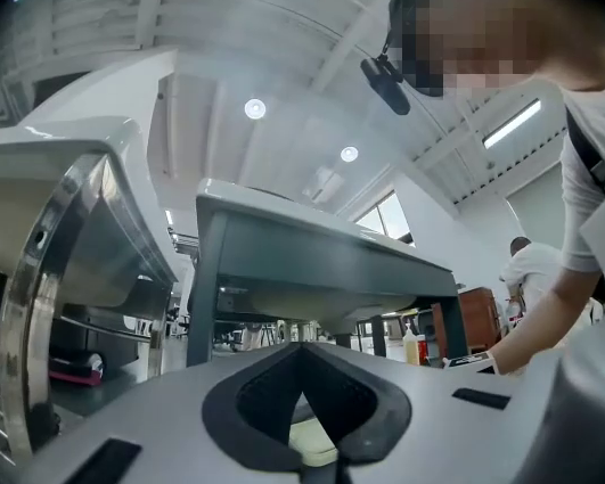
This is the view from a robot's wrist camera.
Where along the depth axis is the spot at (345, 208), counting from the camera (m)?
6.19
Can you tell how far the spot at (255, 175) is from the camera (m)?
5.50
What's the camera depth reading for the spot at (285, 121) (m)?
4.12
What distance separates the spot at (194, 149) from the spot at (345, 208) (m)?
5.49
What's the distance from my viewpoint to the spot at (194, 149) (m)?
4.65
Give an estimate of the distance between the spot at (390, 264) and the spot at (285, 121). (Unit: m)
5.06
